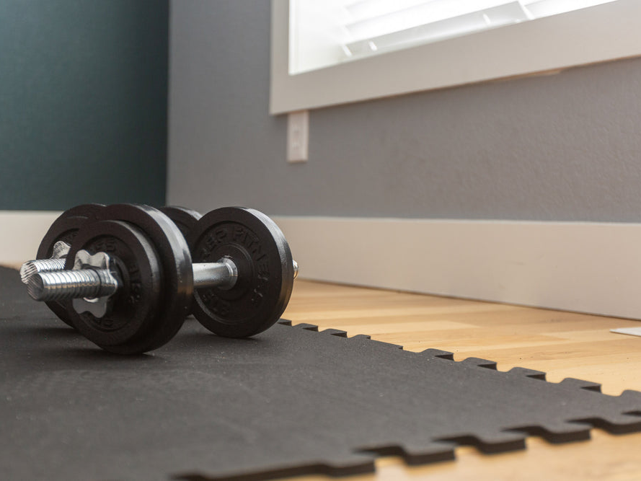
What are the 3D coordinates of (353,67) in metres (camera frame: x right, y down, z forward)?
(0.09, -0.47, 2.06)

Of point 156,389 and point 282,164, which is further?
point 282,164

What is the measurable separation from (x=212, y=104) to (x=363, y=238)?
3.40 ft

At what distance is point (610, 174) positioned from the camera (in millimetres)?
1471

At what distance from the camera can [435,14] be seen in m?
1.85

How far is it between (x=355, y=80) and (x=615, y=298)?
0.95 meters

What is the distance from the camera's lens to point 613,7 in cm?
143

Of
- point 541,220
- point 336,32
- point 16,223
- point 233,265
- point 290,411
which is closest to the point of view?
point 290,411

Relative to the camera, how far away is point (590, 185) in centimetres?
151

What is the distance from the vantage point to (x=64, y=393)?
70 centimetres

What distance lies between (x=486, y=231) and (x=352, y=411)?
1.10m

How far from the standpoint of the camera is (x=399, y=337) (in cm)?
113

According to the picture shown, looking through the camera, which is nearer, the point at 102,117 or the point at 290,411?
the point at 290,411

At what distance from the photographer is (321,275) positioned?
85.5 inches

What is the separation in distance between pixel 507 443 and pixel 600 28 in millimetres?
1123

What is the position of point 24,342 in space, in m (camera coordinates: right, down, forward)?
(-0.39, 0.13, 0.99)

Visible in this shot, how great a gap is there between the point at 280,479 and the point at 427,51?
149 centimetres

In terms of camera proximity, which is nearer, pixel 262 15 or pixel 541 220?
pixel 541 220

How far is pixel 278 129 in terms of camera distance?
7.91 ft

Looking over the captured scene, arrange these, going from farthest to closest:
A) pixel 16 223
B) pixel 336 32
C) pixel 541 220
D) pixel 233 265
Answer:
pixel 16 223 > pixel 336 32 > pixel 541 220 > pixel 233 265

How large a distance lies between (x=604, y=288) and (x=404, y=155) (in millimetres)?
680

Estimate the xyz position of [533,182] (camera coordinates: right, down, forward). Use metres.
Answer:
(0.46, -0.13, 1.62)

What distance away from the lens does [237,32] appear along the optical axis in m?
2.63
